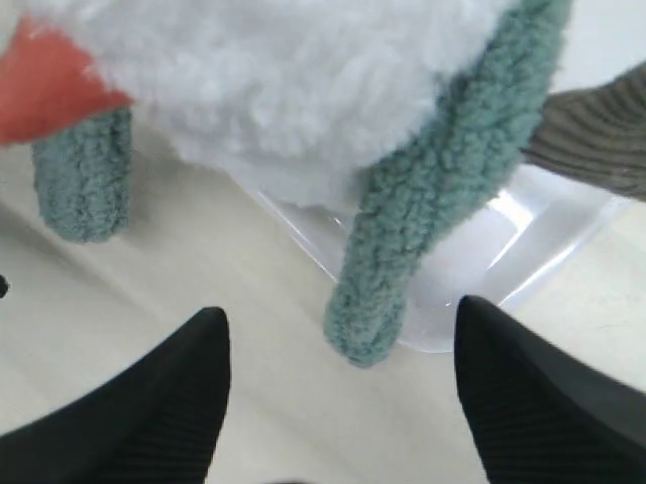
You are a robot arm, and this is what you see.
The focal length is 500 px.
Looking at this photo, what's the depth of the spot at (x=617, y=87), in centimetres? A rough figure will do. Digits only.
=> 10
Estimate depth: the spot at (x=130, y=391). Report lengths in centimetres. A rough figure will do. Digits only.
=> 8
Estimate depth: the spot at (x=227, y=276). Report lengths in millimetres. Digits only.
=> 252
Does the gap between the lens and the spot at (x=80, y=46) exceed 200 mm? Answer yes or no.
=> No
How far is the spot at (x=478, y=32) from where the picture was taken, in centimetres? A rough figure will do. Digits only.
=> 9
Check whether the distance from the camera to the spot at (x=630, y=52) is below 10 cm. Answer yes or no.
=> No
